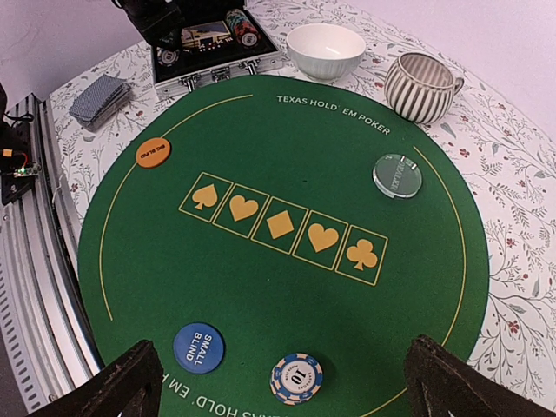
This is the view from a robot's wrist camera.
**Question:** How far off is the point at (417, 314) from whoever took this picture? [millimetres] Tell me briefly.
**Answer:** The point at (417, 314) appears at a camera distance of 256 millimetres.

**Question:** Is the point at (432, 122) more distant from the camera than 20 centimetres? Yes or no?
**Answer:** Yes

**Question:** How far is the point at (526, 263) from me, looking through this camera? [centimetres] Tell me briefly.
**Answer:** The point at (526, 263) sits 27.5 centimetres from the camera.

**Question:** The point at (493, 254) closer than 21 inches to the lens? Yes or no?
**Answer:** Yes

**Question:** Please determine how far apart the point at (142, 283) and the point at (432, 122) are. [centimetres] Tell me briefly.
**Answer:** From the point at (142, 283) to the point at (432, 122) it is 43.4 centimetres.

